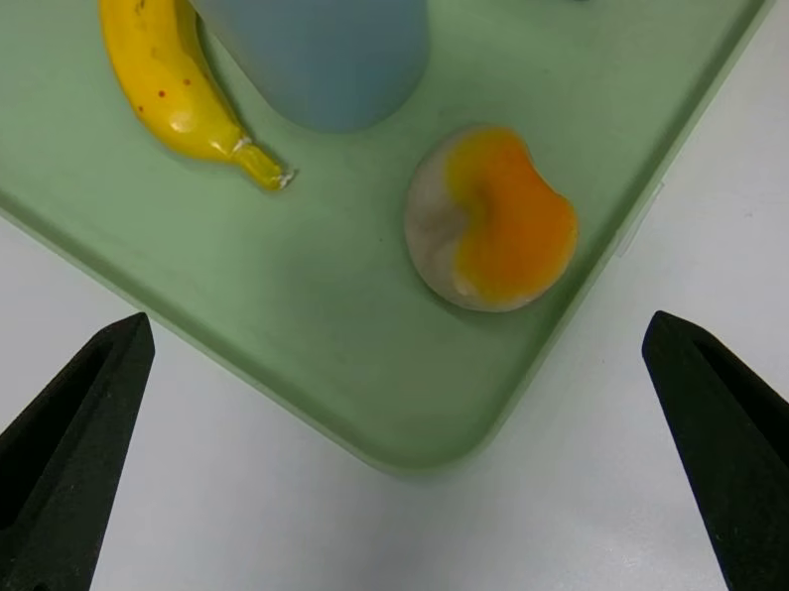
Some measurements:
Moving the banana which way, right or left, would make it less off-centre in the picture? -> Right.
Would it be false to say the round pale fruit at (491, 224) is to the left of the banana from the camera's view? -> Yes.
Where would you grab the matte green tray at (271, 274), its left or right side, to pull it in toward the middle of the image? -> Right.
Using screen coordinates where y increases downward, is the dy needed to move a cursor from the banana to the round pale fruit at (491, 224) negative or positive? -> Positive.
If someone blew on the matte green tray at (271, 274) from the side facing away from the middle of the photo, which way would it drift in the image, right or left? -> Right.
